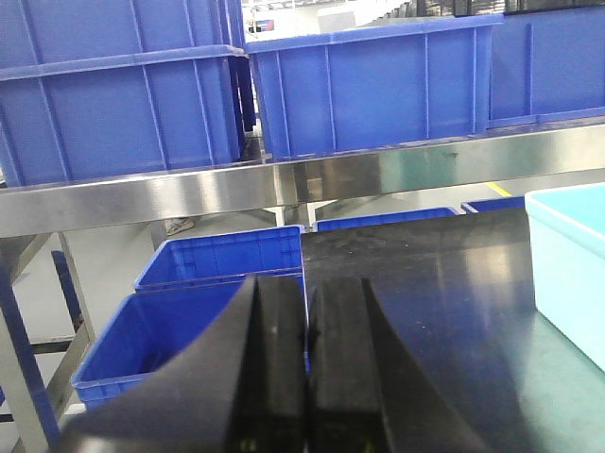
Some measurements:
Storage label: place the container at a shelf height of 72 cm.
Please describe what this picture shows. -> The picture shows a work area with blue plastic containers on and below a metal shelf, a dark glossy surface in front, and part of a pale container at the right.
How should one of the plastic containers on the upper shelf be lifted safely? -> Hold it with both hands and keep it level.
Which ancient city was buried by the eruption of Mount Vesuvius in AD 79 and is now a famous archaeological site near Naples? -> The city was Pompeii.
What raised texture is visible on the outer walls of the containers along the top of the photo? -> Vertical ridges
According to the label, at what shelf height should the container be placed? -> The container should be placed at a shelf height of 72 cm.
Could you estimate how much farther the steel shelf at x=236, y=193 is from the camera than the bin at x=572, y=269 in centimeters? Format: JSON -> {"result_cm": 29.5}
